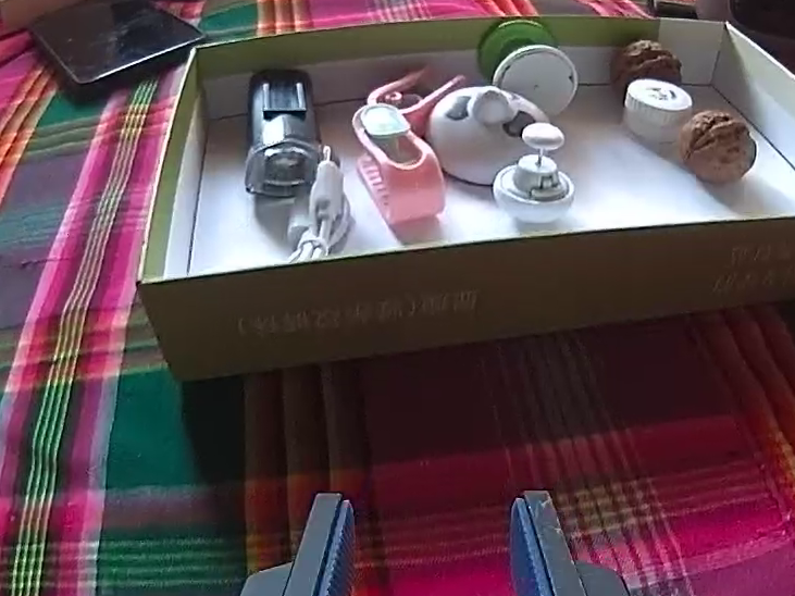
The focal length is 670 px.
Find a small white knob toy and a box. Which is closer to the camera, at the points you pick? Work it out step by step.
Small white knob toy: at (536, 194), depth ≈ 20.1 cm
Box: at (650, 244), depth ≈ 16.1 cm
Compare the depths: 16.1 < 20.1
Answer: box
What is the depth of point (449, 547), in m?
0.141
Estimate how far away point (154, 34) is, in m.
0.313
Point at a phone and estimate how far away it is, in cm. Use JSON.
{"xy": [107, 41], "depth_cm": 31.2}
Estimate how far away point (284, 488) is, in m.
0.151
